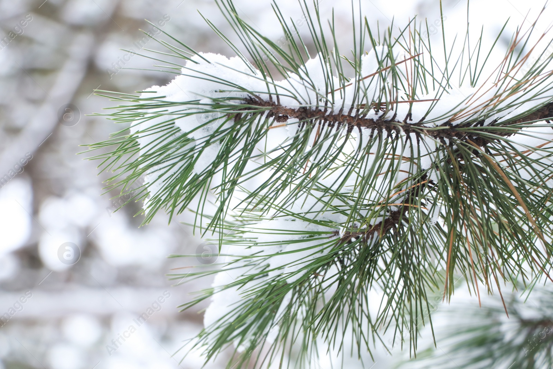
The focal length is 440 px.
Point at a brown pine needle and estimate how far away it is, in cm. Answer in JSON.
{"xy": [377, 72], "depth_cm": 31.6}
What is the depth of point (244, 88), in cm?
31.7
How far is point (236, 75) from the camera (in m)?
0.321
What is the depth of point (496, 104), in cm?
31.3
